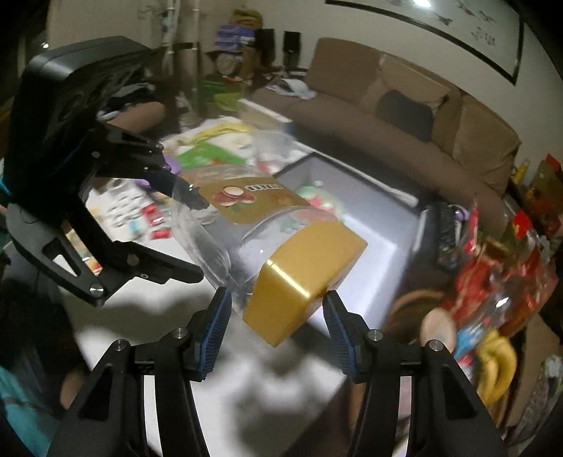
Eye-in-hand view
Operator: the gold lid at (306, 277) further from lens than point (407, 95)
Yes or no?
Robot: no
Operator: Can you measure point (314, 388) to point (258, 371) (cm)?
Robot: roughly 8.9 cm
Operator: Which of the jar at (225, 225) or the container at (387, 225) is the shorter distance from the camera?
Robot: the jar
Operator: Which is closest to the camera between the counter at (246, 386) and point (445, 160)?
Robot: the counter at (246, 386)
Operator: Distance, the gold lid at (306, 277) to the packet at (316, 196) (cm)?
Robot: roughly 43.0 cm
Operator: the depth at the packet at (316, 196) (cm)?
Robot: roughly 49.8 cm
Operator: Assess if point (258, 371) is at a larger distance from the camera than point (172, 105). Yes or no?
Robot: no
Operator: Please determine how far apart the jar at (225, 225) and the container at (387, 225) are. In cm, please.
Robot: roughly 43.2 cm
